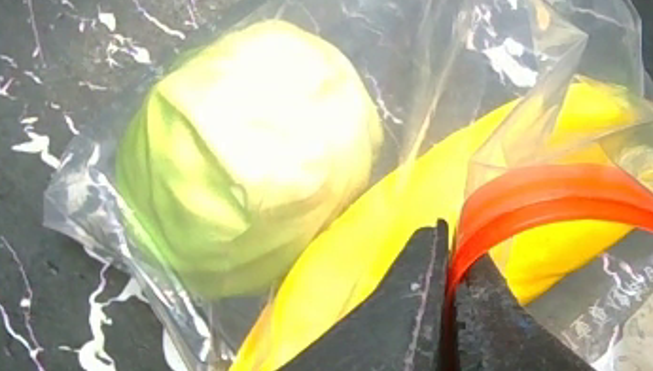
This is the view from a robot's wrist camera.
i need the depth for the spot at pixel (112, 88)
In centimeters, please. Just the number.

36.5

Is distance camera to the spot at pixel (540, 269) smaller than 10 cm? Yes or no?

No.

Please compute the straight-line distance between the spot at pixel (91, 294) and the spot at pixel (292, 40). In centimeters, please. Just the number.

13.8

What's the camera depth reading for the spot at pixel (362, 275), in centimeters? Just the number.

26.2

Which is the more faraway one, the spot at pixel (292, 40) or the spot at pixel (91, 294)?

spot at pixel (91, 294)

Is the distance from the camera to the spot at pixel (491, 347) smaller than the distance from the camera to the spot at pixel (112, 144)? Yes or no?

Yes.

